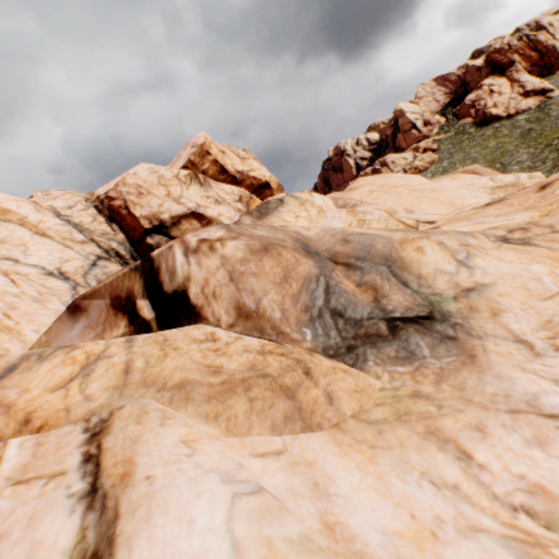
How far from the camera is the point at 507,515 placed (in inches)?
220

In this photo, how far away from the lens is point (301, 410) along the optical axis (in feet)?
24.6

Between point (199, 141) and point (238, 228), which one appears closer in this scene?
point (238, 228)

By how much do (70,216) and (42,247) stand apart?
355cm

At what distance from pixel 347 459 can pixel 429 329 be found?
376cm

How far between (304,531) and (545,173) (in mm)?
61149

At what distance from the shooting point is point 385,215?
16737 mm

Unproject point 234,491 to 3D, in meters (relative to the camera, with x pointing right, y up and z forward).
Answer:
(-0.51, -2.34, 4.52)

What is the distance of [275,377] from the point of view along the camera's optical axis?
25.6 feet

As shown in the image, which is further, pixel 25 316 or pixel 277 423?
pixel 25 316

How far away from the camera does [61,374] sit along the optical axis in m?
7.20

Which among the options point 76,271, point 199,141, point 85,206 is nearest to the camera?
point 76,271

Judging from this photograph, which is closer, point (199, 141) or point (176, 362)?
point (176, 362)

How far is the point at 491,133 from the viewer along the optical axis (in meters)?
70.2

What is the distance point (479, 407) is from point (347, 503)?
3107mm

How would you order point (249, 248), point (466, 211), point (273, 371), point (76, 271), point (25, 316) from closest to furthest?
point (273, 371), point (249, 248), point (25, 316), point (76, 271), point (466, 211)

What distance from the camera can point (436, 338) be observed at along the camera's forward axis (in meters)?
8.79

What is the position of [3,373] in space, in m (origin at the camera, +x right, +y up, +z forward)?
(-5.04, -1.71, 7.08)

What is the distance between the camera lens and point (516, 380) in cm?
761

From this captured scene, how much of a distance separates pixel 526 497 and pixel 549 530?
459 millimetres

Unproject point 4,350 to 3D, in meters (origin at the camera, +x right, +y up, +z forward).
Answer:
(-6.38, -1.65, 9.00)

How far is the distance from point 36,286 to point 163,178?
9701mm

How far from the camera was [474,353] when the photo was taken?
8.31 meters
